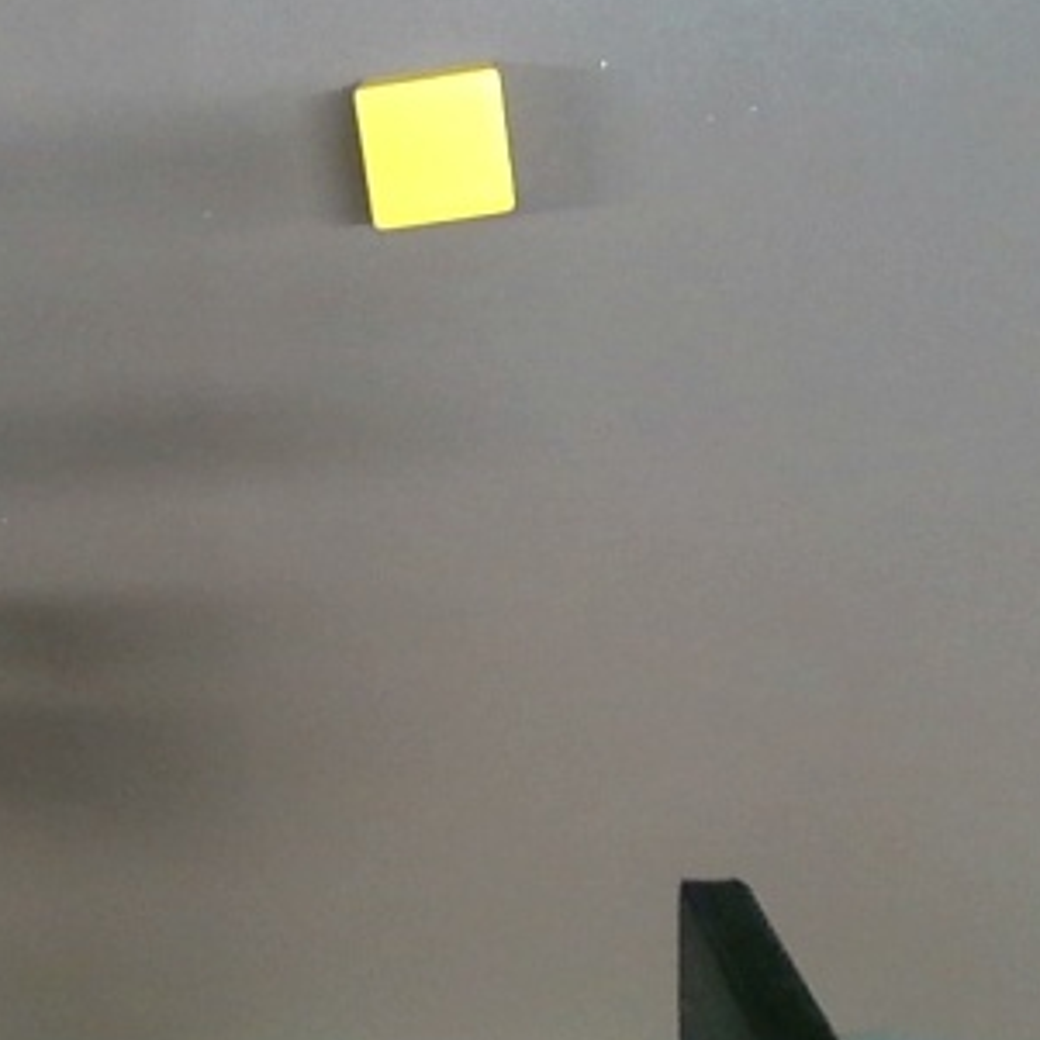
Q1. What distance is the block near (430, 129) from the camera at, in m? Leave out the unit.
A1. 0.460

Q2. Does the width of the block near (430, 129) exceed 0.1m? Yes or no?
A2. no

